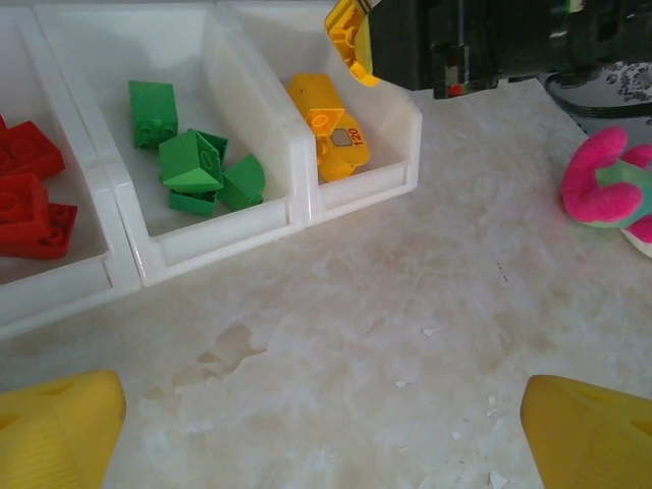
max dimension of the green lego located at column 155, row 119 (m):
0.049
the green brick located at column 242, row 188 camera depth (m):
0.290
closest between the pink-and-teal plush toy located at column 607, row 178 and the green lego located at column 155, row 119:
green lego
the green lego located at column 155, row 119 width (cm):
3.1
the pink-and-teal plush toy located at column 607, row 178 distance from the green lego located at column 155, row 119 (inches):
17.7
